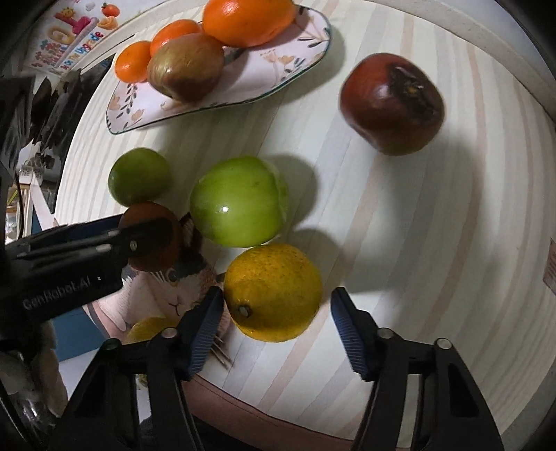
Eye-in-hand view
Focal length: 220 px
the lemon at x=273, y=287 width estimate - 5.0 cm
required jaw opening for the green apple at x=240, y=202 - 5.5 cm
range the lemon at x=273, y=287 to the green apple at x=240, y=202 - 4.3 cm
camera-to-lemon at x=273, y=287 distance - 9.7 cm
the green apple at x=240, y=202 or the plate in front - the green apple
